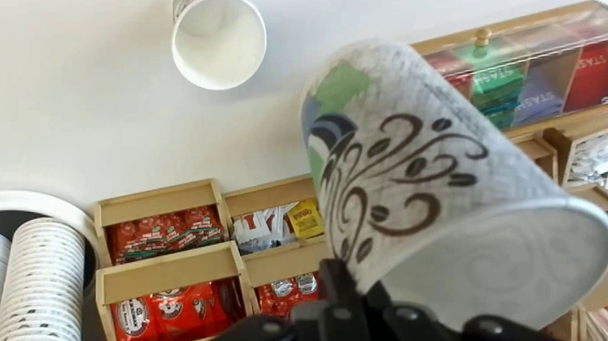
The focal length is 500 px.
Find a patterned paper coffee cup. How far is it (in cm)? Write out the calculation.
Location: (393, 140)
Edges: (361, 293), (499, 130)
Size in pixels = √((499 - 361)² + (293 - 130)²) = 214 px
Real size ≈ 6.4 cm
Depth = focal length · real size / size in pixels = 500 · 6.4 / 214 = 15.0 cm
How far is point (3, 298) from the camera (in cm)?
57.0
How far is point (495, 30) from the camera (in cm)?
63.5
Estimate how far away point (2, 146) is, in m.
0.592
